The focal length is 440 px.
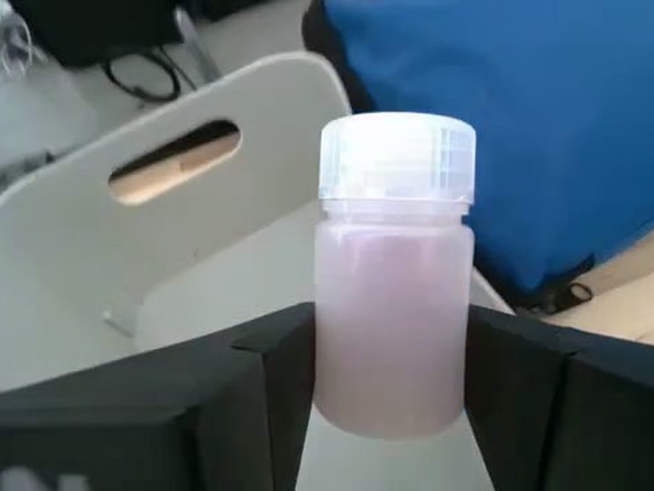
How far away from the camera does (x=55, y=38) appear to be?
174.2 centimetres

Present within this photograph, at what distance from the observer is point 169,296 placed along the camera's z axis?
0.22m

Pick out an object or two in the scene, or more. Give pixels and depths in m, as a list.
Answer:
- white handled tray (67, 259): 0.187 m

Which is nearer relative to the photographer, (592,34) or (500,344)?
(500,344)

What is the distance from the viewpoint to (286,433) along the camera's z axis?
0.07m

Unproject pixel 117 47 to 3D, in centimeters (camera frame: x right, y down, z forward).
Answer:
(-83.7, -79.5, 179.8)

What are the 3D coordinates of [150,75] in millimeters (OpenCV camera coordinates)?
(-713, -688, 1815)

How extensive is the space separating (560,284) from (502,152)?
5.5 cm

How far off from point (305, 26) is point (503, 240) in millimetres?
140

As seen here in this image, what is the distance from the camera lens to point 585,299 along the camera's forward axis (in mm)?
186

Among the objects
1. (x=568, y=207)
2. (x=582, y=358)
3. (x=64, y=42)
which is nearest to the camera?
(x=582, y=358)

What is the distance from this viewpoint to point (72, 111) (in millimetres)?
1808

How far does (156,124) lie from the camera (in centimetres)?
18.3

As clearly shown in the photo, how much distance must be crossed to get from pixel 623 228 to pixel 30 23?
6.965 ft

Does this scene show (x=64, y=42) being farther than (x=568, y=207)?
Yes

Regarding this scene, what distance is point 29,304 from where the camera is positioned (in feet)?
0.55

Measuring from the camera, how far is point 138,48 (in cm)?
181.8

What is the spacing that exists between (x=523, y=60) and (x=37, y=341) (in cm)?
21.6
